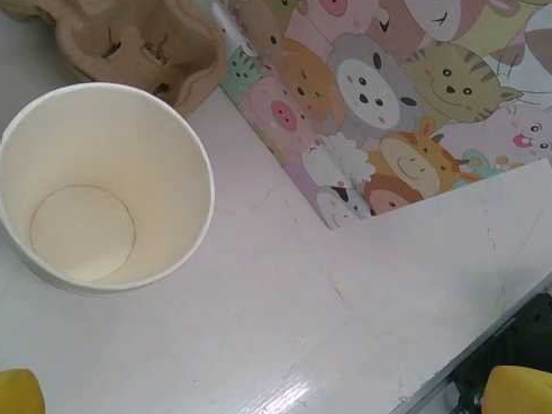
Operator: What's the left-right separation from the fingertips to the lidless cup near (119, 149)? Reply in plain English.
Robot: For the lidless cup: 2.9 inches to the left.
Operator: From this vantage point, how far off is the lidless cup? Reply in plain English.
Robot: Maybe 9.1 inches.
